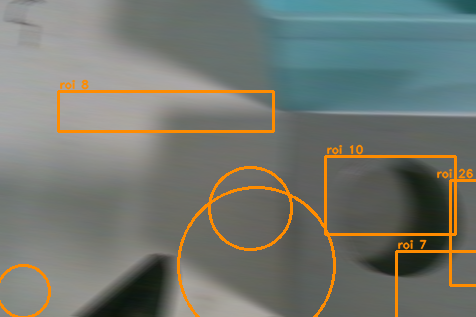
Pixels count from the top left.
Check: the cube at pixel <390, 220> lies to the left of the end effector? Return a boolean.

False

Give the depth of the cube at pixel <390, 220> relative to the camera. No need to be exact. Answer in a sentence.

The cube at pixel <390, 220> is at a depth of 17 cm.

